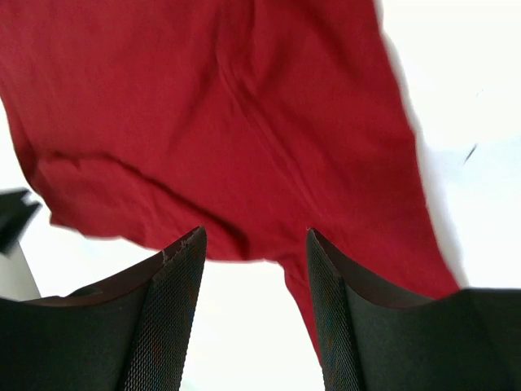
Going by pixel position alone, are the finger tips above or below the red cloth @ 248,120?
Below.
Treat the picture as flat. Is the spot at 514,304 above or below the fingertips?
Below.
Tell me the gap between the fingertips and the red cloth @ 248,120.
Around 0.135 meters.
